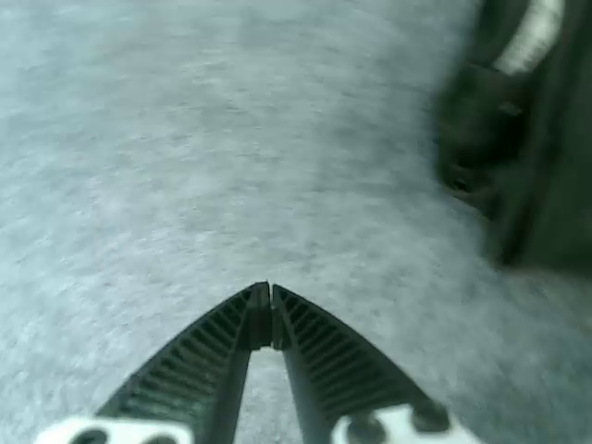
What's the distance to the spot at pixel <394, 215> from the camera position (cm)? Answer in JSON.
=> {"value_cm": 21.4}
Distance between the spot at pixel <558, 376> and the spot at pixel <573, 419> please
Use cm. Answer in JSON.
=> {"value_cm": 2.8}
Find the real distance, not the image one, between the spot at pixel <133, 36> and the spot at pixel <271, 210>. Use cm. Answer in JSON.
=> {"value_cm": 11.0}
